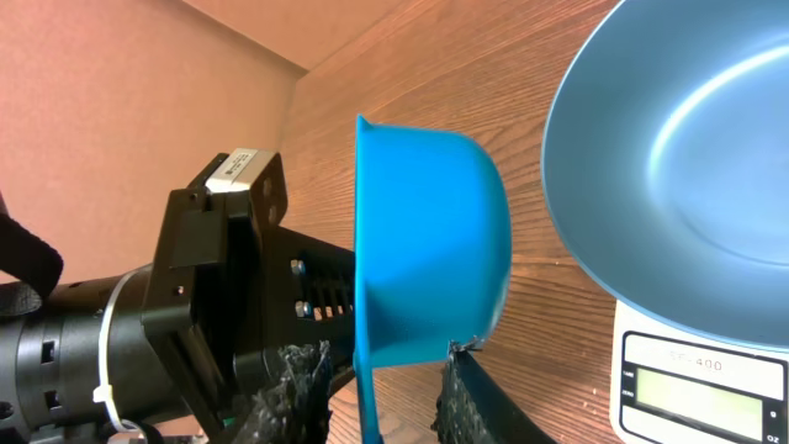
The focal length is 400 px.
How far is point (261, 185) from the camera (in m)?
0.175
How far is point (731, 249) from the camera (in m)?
0.185
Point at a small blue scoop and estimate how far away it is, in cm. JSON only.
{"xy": [434, 234], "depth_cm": 10.8}
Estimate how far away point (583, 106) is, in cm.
20.8
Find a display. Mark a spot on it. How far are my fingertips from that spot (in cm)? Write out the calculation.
Where the fingertips would meet: pixel (390, 367), depth ≈ 9.5 cm
Display: pixel (724, 408), depth ≈ 18.8 cm
Forward = object depth − fingertip depth = 18.8 − 9.5 = 9.3 cm
Right of the fingertips ≈ 15.8 cm
Down from the fingertips ≈ 5.5 cm
Distance = √(forward² + right² + down²) = √(9.3² + 15.8² + 5.5²) = 19.1 cm
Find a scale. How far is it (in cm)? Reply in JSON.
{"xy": [697, 386], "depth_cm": 19.7}
